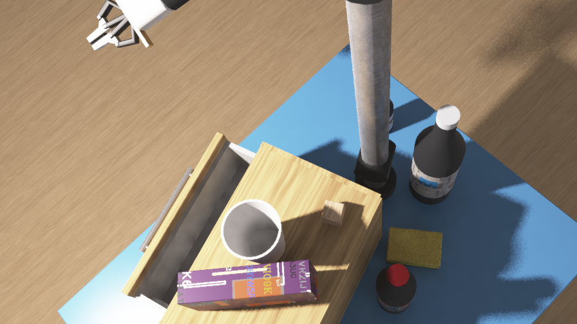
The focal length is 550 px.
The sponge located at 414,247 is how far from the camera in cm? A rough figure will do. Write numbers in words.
ninety-four centimetres
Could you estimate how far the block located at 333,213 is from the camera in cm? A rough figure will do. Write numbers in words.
seventy-five centimetres
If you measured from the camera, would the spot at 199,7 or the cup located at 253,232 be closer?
the cup located at 253,232
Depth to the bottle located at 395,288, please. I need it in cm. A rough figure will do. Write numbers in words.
seventy-six centimetres
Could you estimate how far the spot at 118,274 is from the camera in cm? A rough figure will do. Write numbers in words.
one hundred four centimetres
